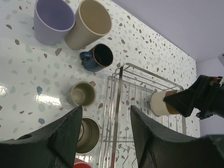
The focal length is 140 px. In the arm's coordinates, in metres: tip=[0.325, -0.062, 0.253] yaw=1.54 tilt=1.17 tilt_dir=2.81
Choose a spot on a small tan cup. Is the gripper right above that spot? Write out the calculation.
Small tan cup: pixel (83, 93)
Where the gripper would land: (55, 112)
Gap right in the picture: about 0.068 m
Gap up in the picture: about 0.053 m
Picture right, in the arm's axes = (cos(yaw), sin(yaw)) = (cos(1.54), sin(1.54)) = (0.031, 1.000)
Picture up, in the arm's axes = (-sin(yaw), cos(yaw)) = (-1.000, 0.031)
Move = gap right * picture right + gap up * picture up = 0.068 * (0.031, 1.000) + 0.053 * (-1.000, 0.031) = (-0.051, 0.070) m
Target = tip + move = (0.325, -0.062) + (-0.051, 0.070) = (0.274, 0.008) m
Distance to move = sqrt((-0.051)^2 + 0.070^2) = 0.087 m
Lined up (within 0.02 m)? 0.087 >= 0.02, so no
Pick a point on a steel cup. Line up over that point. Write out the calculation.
Steel cup: pixel (87, 134)
Where the gripper would land: (55, 112)
Gap right in the picture: about 0.077 m
Gap up in the picture: about -0.055 m
Picture right, in the arm's axes = (cos(yaw), sin(yaw)) = (cos(1.54), sin(1.54)) = (0.031, 1.000)
Picture up, in the arm's axes = (-sin(yaw), cos(yaw)) = (-1.000, 0.031)
Move = gap right * picture right + gap up * picture up = 0.077 * (0.031, 1.000) + (-0.055) * (-1.000, 0.031) = (0.057, 0.075) m
Target = tip + move = (0.325, -0.062) + (0.057, 0.075) = (0.382, 0.013) m
Distance to move = sqrt(0.057^2 + 0.075^2) = 0.094 m
Already lined up (within 0.02 m)? 0.094 >= 0.02, so no
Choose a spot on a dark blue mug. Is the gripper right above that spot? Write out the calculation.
Dark blue mug: pixel (98, 56)
Where the gripper would land: (55, 112)
Gap right in the picture: about 0.096 m
Gap up in the picture: about 0.163 m
Picture right, in the arm's axes = (cos(yaw), sin(yaw)) = (cos(1.54), sin(1.54)) = (0.031, 1.000)
Picture up, in the arm's axes = (-sin(yaw), cos(yaw)) = (-1.000, 0.031)
Move = gap right * picture right + gap up * picture up = 0.096 * (0.031, 1.000) + 0.163 * (-1.000, 0.031) = (-0.160, 0.101) m
Target = tip + move = (0.325, -0.062) + (-0.160, 0.101) = (0.165, 0.039) m
Distance to move = sqrt((-0.160)^2 + 0.101^2) = 0.189 m
Lined up (within 0.02 m)? 0.189 >= 0.02, so no
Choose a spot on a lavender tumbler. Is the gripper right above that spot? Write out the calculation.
Lavender tumbler: pixel (52, 19)
Where the gripper would land: (55, 112)
Gap right in the picture: about -0.037 m
Gap up in the picture: about 0.226 m
Picture right, in the arm's axes = (cos(yaw), sin(yaw)) = (cos(1.54), sin(1.54)) = (0.031, 1.000)
Picture up, in the arm's axes = (-sin(yaw), cos(yaw)) = (-1.000, 0.031)
Move = gap right * picture right + gap up * picture up = -0.037 * (0.031, 1.000) + 0.226 * (-1.000, 0.031) = (-0.227, -0.030) m
Target = tip + move = (0.325, -0.062) + (-0.227, -0.030) = (0.098, -0.092) m
Distance to move = sqrt((-0.227)^2 + (-0.030)^2) = 0.229 m
Lined up (within 0.02 m)? 0.229 >= 0.02, so no
